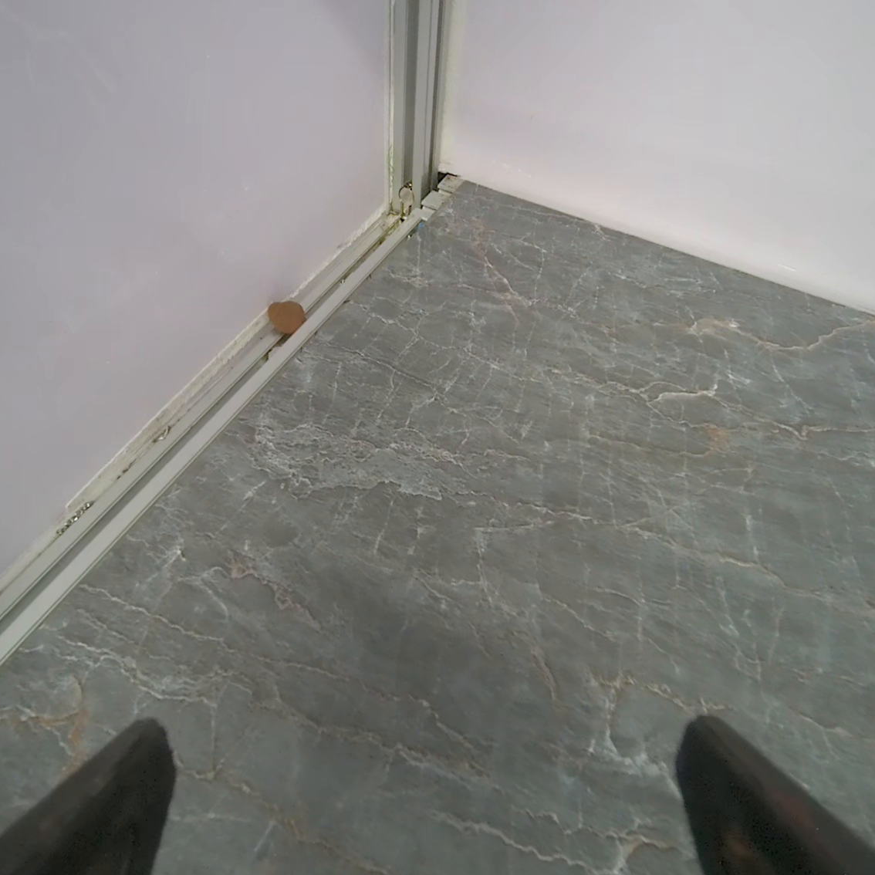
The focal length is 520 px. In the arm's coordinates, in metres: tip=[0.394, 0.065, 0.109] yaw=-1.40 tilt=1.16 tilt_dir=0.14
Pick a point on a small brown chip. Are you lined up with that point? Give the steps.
Small brown chip: at (286, 313)
Going straight down, the gripper lands at: (395, 822)
Offset right in the picture ≈ -0.079 m
Offset up in the picture ≈ 0.276 m
Picture right, in the arm's axes = (cos(yaw), sin(yaw)) = (cos(-1.40), sin(-1.40)) = (0.170, -0.985)
Picture up, in the arm's axes = (-sin(yaw), cos(yaw)) = (0.985, 0.170)
Move = offset right * picture right + offset up * picture up = -0.079 * (0.170, -0.985) + 0.276 * (0.985, 0.170) = (0.258, 0.125) m
New position = tip + move = (0.394, 0.065) + (0.258, 0.125) = (0.652, 0.190) m
Distance to move = sqrt(0.258^2 + 0.125^2) = 0.287 m
Lined up (within 0.02 m)? 0.287 >= 0.02, so no
